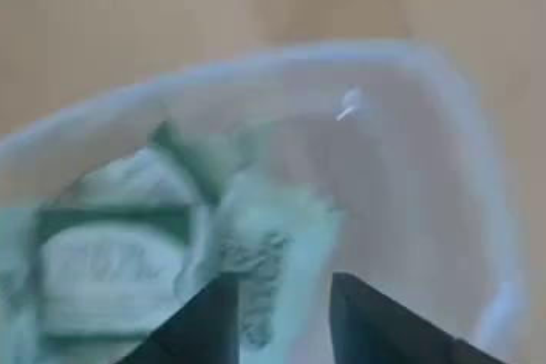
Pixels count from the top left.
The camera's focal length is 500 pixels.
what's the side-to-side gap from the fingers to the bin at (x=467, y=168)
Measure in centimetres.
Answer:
From here, 6.8 centimetres right.
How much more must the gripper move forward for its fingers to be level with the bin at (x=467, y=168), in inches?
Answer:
Approximately 2.7 inches.
